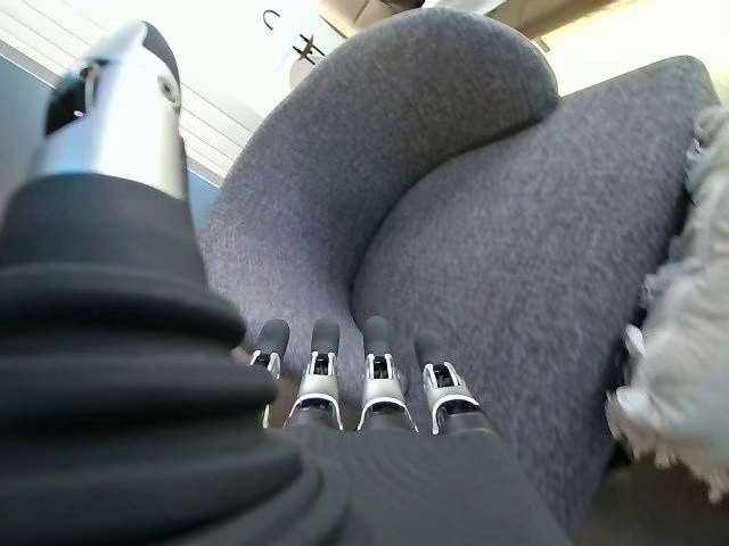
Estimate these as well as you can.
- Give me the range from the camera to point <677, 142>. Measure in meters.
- around 0.404m
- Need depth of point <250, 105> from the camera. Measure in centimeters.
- around 164.1cm
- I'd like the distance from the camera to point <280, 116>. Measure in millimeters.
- around 814mm
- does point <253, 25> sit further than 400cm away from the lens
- no
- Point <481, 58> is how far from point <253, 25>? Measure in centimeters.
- around 133.5cm
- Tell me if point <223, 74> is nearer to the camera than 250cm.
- yes
